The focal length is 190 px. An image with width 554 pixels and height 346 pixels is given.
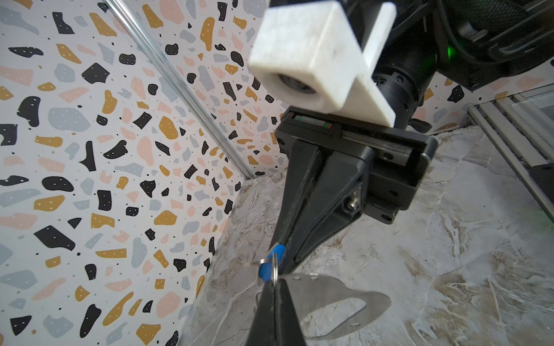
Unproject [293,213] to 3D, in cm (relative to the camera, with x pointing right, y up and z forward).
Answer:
(1.3, -1.9, 12.3)

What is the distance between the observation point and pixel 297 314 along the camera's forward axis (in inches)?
4.59

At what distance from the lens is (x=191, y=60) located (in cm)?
58.2

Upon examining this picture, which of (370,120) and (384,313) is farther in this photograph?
(384,313)

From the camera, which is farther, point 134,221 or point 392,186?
point 134,221

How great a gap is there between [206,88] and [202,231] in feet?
1.433

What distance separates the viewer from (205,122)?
0.700 metres

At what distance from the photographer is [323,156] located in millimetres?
130

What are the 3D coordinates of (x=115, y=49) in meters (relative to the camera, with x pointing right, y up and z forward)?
(-0.409, 0.324, 0.503)

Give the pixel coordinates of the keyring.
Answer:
[329, 293]

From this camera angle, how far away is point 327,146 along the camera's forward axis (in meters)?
0.120

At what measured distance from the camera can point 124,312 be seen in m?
0.430

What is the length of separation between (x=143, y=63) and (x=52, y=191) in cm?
39.0

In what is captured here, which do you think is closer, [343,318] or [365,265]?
[343,318]

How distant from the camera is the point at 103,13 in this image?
49.1 centimetres

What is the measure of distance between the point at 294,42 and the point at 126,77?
2.112 feet

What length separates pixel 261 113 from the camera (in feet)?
2.150

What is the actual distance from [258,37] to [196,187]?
63.0cm
